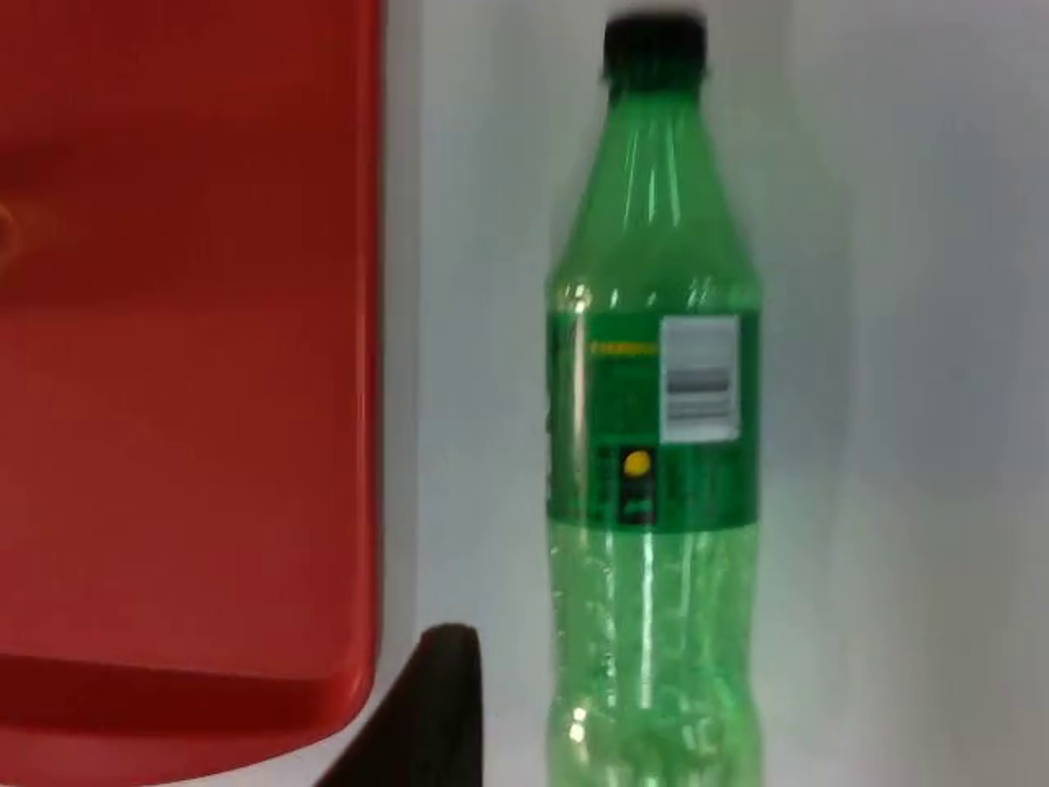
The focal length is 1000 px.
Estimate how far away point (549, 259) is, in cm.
33.4
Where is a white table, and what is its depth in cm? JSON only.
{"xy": [918, 328], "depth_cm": 31.1}
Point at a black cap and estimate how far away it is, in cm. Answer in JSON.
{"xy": [656, 43], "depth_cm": 29.3}
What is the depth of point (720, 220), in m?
0.294
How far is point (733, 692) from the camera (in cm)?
29.7
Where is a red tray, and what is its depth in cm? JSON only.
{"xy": [182, 363], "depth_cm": 36.1}
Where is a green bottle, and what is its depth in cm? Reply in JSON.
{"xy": [656, 445], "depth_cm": 27.1}
